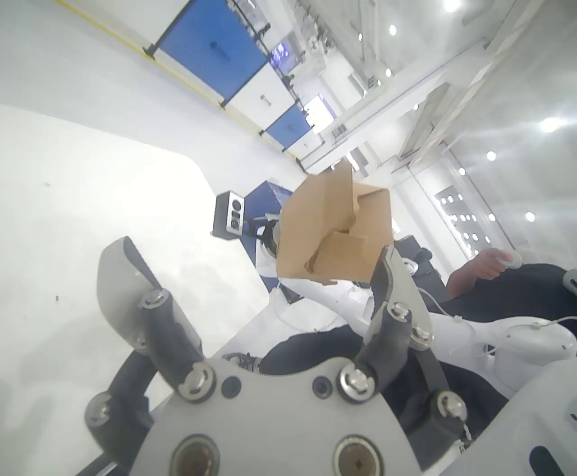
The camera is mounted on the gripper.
- Is the surface at (x=431, y=256) located more distant from the camera compared to the surface at (x=400, y=134)?
- no
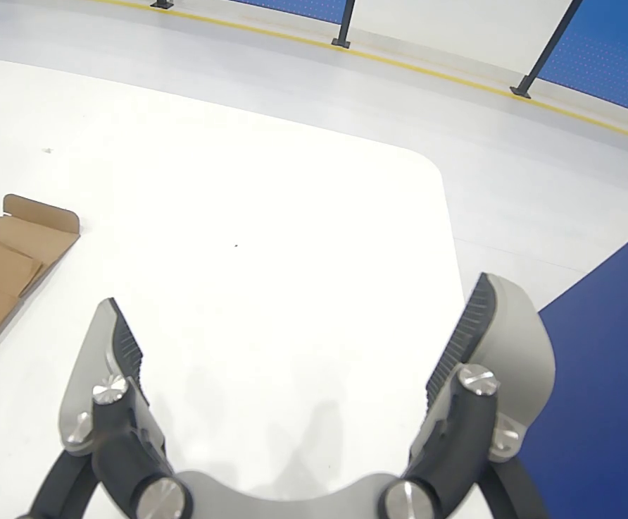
- Is the surface at (x=411, y=109) located more distant from the camera compared to the surface at (x=170, y=216)?
- yes
